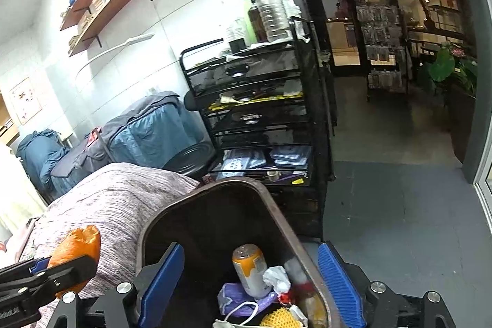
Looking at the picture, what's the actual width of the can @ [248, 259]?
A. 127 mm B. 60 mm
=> B
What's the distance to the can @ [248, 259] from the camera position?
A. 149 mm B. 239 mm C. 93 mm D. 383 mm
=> D
